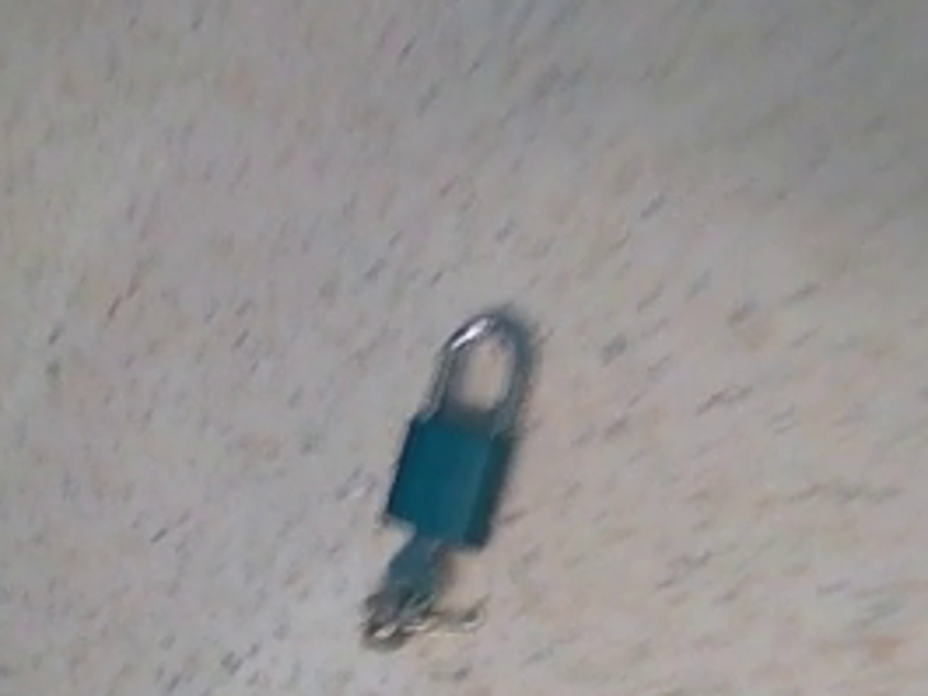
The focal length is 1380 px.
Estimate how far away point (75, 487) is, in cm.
38.5
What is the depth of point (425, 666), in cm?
29.4
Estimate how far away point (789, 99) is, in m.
0.255
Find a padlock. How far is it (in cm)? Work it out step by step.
Pixel: (456, 449)
Edge pixels: (430, 540), (499, 312)
Apparent size = sqrt((499 - 430)**2 + (540 - 312)**2) = 238 px
Actual size ~ 5.1 cm
Distance = focal length * actual size / apparent size = 1380 * 5.1 / 238 = 29.6 cm
